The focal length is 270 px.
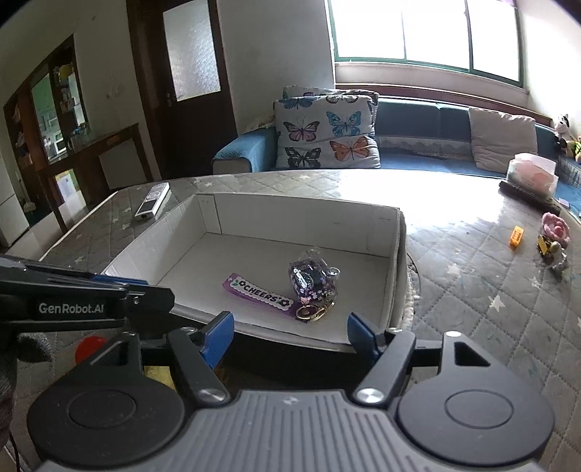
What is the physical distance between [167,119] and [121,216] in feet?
7.02

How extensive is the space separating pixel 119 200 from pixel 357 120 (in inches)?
52.75

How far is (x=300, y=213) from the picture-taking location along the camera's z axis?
0.33m

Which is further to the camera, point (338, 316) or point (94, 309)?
point (338, 316)

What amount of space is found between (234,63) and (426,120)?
143.5 centimetres

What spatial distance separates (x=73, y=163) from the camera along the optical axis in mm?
1509

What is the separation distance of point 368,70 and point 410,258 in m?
2.35

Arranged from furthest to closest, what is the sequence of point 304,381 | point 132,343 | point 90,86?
point 90,86 → point 304,381 → point 132,343

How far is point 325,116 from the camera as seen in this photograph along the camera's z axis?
4.750ft

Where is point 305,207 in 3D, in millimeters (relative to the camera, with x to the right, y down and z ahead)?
(18, -52, 321)

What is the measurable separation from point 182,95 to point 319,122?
1.52m

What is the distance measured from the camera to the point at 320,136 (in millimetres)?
1487

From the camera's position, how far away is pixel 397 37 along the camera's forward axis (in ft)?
5.87

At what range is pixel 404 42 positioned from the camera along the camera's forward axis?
70.89 inches

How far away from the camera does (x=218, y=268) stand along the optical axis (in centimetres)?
33.3

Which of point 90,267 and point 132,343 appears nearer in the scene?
point 132,343

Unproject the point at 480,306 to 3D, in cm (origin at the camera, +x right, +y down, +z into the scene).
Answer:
(20.6, 6.0, 23.4)

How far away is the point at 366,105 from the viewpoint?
1.40 meters

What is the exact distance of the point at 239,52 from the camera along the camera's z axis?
1.57 meters

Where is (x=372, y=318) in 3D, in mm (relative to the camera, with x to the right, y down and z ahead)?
(79, 64, 246)

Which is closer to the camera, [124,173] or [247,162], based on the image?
[247,162]

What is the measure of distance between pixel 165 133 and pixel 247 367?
2571 mm

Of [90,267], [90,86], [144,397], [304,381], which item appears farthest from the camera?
[90,86]
